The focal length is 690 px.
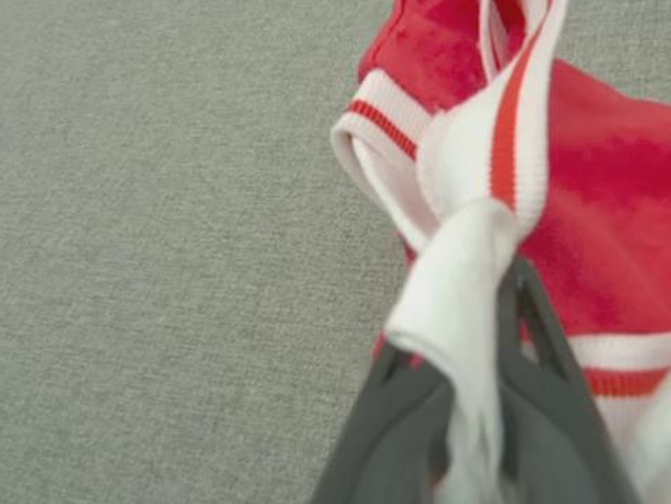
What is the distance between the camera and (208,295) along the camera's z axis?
0.774 ft

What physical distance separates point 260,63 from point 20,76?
0.526 ft

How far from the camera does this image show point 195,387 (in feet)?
0.721

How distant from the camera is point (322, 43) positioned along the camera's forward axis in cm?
28.3

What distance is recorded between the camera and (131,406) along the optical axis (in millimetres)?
228

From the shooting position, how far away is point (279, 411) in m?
0.202

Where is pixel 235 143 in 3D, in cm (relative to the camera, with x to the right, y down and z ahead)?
(-3.8, -4.2, 27.2)

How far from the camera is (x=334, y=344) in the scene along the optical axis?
0.204 m

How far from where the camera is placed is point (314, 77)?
273 millimetres

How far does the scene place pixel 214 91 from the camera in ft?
0.973

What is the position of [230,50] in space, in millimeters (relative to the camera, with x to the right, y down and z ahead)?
(-45, -89, 310)

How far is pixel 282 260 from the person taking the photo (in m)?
0.229

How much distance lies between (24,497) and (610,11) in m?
0.250

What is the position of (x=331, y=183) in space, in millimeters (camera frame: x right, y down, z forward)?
(-1, -23, 238)
